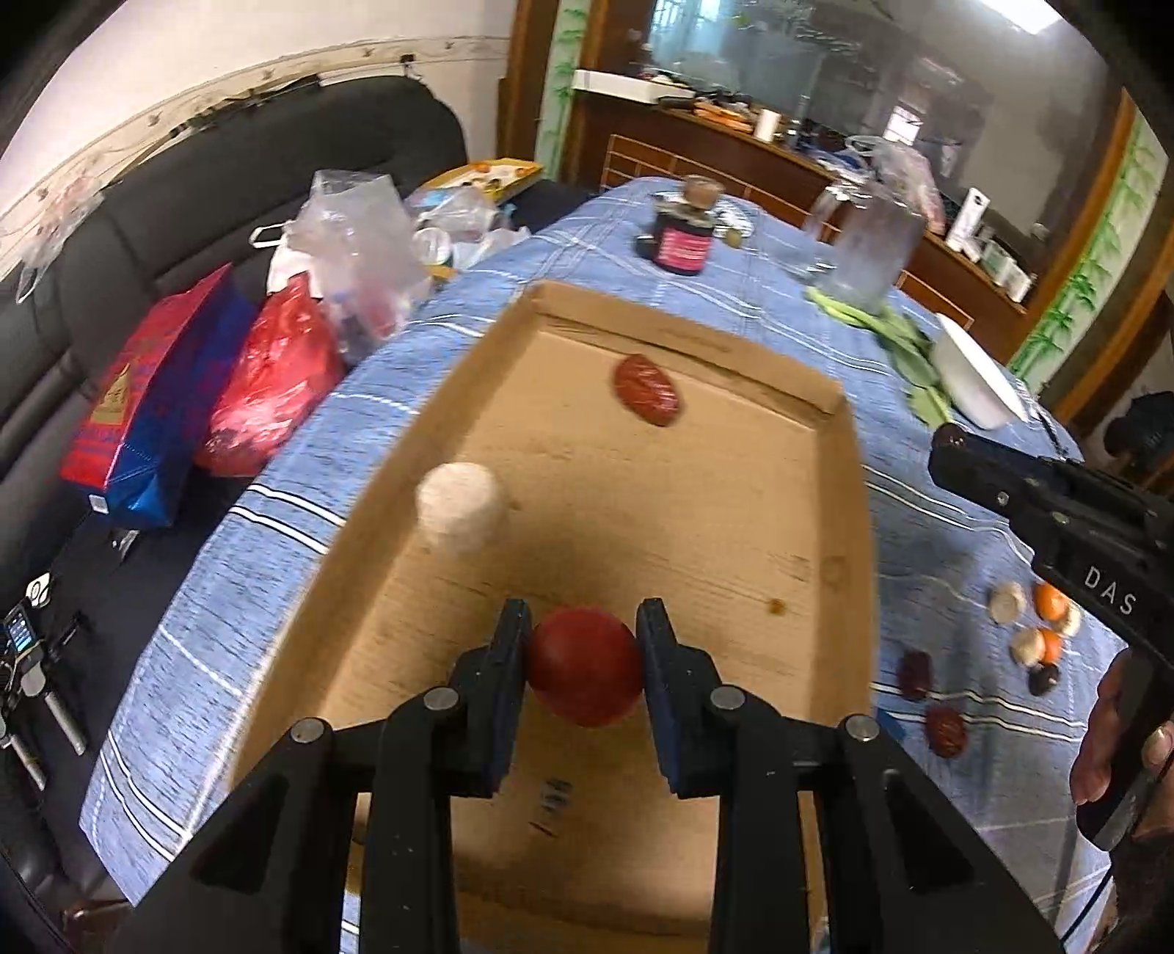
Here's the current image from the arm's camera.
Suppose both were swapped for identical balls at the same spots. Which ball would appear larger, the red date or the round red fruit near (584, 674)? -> the round red fruit
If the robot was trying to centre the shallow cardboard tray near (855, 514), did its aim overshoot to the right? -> no
